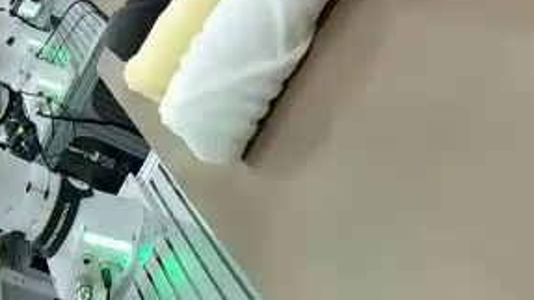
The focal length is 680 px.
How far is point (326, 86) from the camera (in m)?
0.506
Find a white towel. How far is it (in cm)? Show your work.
Position in the image: (255, 40)
Opposite edges: (214, 10), (298, 59)
Apparent size = √((298 − 214)² + (59 − 10)²) = 97 px
Actual size ≈ 7.7 cm
Distance = focal length × actual size / apparent size = 680 × 7.7 / 97 = 54.0 cm
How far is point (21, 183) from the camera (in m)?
0.922
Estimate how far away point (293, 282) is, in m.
0.449
